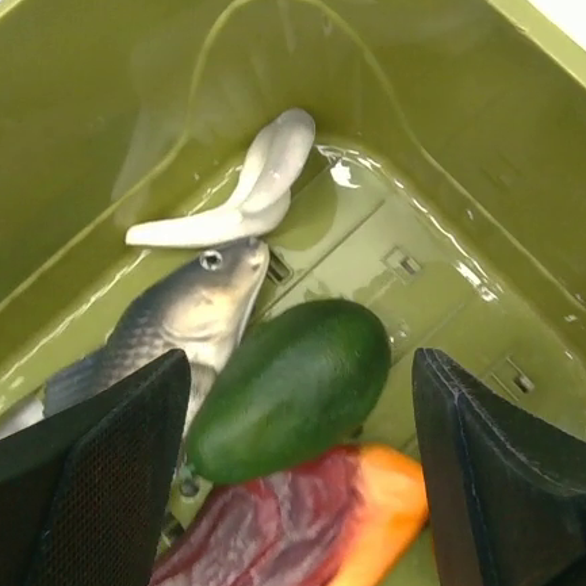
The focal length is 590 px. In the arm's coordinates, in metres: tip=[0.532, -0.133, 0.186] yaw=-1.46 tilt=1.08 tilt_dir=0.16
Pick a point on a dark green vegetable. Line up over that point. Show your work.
Dark green vegetable: at (297, 389)
Going straight down, the gripper lands at: (323, 378)
Error right in the image ~ -0.010 m
Error up in the image ~ -0.004 m
Image right, in the arm's axes = (cos(yaw), sin(yaw)) = (cos(-1.46), sin(-1.46)) = (0.111, -0.994)
Image up, in the arm's axes = (-sin(yaw), cos(yaw)) = (0.994, 0.111)
Move = error right * image right + error up * image up = -0.010 * (0.111, -0.994) + (-0.004) * (0.994, 0.111) = (-0.005, 0.009) m
Goal = tip + move = (0.532, -0.133) + (-0.005, 0.009) = (0.527, -0.124) m
Distance to move = sqrt((-0.005)**2 + 0.009**2) = 0.010 m
Lined up to begin with (within 0.02 m)? 0.010 < 0.02, so yes
